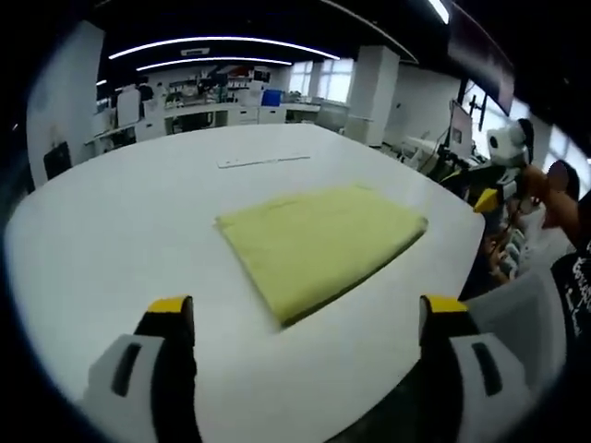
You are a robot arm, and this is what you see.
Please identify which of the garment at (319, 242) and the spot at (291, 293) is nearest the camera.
the spot at (291, 293)

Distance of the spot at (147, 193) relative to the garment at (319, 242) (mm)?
410 millimetres

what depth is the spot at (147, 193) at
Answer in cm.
34.9 centimetres

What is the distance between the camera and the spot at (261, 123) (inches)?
91.4 inches

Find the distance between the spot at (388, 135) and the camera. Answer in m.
4.772 metres

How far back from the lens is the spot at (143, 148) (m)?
0.619 metres

